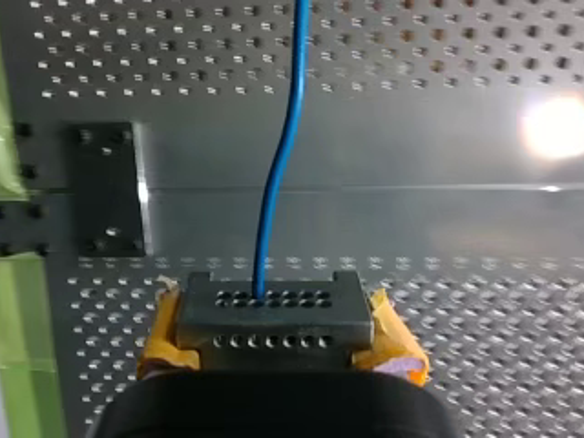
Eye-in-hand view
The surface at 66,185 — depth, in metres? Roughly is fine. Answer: 0.40
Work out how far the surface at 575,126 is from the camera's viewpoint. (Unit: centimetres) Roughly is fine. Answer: 38
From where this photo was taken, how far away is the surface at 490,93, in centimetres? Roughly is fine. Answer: 38
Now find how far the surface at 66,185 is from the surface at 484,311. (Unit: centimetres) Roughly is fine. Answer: 32
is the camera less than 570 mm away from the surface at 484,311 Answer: yes
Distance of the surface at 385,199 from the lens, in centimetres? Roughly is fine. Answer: 39
